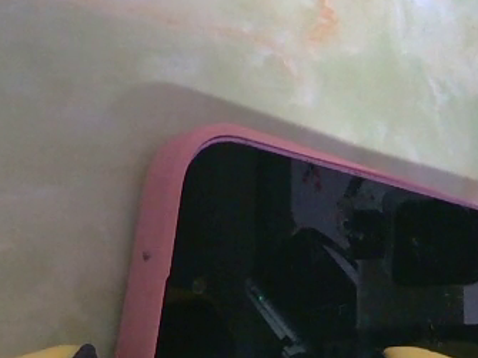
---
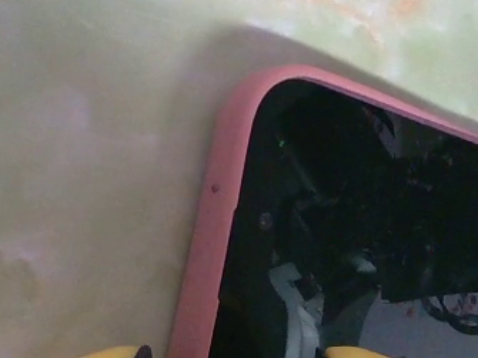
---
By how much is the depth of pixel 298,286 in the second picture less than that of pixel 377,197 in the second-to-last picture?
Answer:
23 mm
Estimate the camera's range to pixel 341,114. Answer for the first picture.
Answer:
145 mm
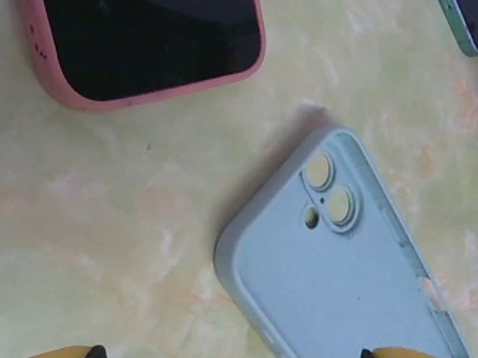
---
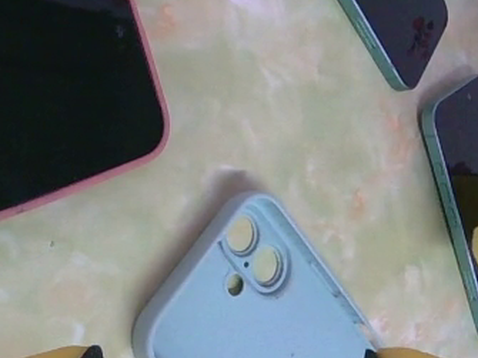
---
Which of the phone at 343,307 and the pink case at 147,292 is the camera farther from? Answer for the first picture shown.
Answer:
The phone
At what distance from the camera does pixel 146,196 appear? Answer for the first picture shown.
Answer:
104 mm
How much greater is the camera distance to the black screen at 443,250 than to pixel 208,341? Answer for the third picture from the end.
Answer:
36 mm
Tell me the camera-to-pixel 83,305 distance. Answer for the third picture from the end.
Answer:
92 mm
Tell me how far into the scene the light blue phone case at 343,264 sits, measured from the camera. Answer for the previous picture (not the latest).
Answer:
214 mm
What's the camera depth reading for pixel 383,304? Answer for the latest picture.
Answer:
266 mm
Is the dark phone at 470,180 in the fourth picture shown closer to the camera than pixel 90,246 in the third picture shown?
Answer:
No
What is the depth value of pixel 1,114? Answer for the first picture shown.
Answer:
91 mm
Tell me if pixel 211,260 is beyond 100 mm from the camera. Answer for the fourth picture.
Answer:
Yes
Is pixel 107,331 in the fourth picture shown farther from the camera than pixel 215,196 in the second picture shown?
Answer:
Yes
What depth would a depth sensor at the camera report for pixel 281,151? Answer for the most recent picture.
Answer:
228 mm
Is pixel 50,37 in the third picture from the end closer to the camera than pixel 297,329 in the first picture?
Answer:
Yes
